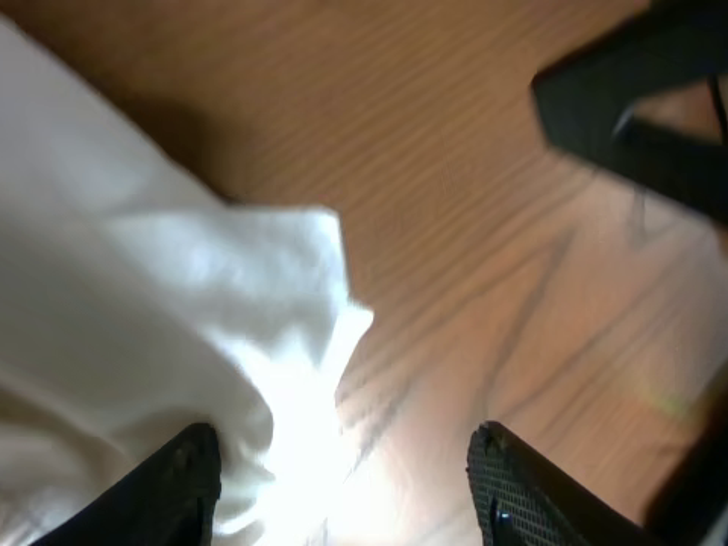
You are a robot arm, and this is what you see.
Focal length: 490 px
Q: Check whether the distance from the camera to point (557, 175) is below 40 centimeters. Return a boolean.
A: true
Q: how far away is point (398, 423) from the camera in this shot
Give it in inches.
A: 8.2 inches
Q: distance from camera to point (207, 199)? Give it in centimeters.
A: 15.2 centimeters
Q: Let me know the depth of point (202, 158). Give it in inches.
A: 6.2 inches
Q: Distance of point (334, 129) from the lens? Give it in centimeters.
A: 17.9 centimeters
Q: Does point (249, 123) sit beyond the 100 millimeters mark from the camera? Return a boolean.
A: true
